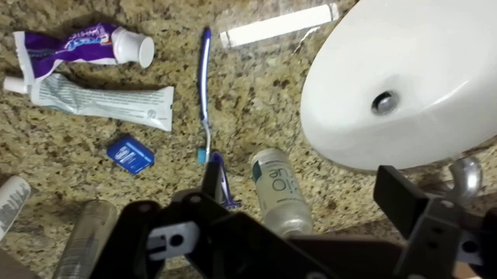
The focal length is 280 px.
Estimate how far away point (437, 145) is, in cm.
46.5
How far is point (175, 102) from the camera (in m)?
0.358
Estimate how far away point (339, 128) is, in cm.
41.8
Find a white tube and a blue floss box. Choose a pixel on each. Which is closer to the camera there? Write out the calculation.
White tube: pixel (138, 107), depth ≈ 32.2 cm
Blue floss box: pixel (130, 154), depth ≈ 37.5 cm
Compare the depths: 32.2 < 37.5
Closer: white tube
